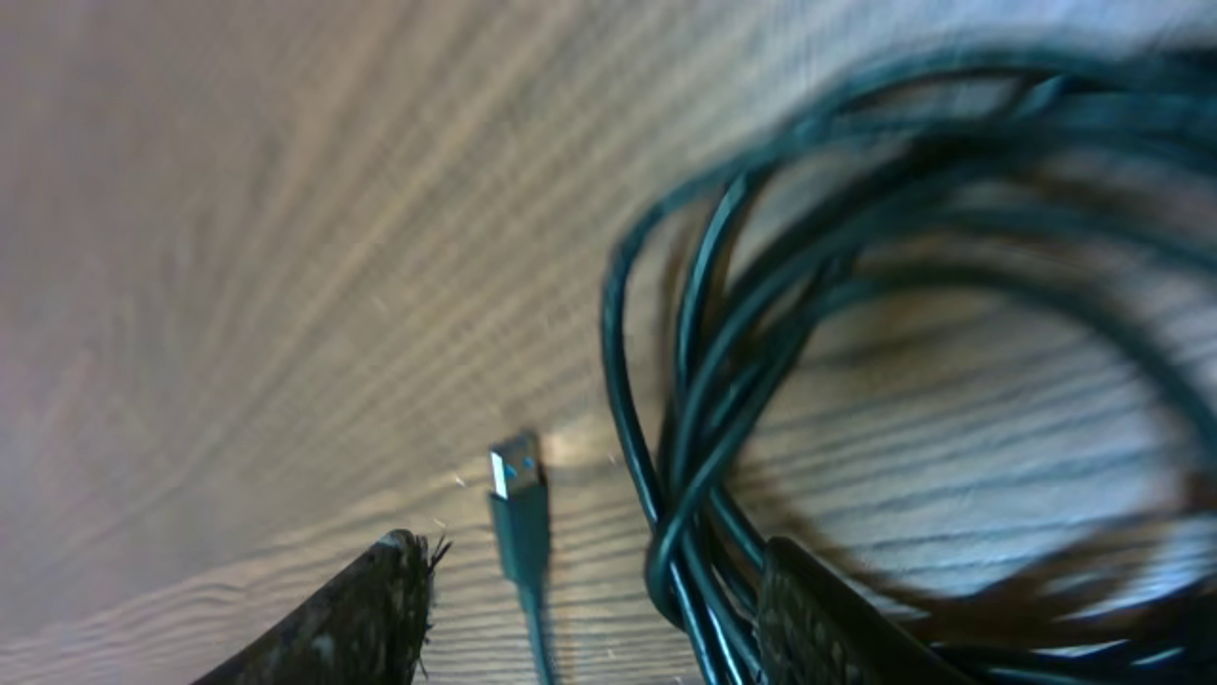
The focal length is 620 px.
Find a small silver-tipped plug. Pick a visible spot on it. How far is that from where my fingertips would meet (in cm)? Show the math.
Where the fingertips would meet: at (602, 566), depth: about 9.5 cm
Small silver-tipped plug: at (518, 499), depth: about 16.9 cm
Forward = object depth - fingertip depth = 16.9 - 9.5 = 7.4 cm
Right of the fingertips: about -2.3 cm
Down from the fingertips: about 0.9 cm
Straight-line distance = sqrt(forward^2 + right^2 + down^2) = sqrt(7.4^2 + (-2.3)^2 + 0.9^2) = 7.8 cm
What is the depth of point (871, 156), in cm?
11.7
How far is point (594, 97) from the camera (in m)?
0.143
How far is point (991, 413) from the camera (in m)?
0.117
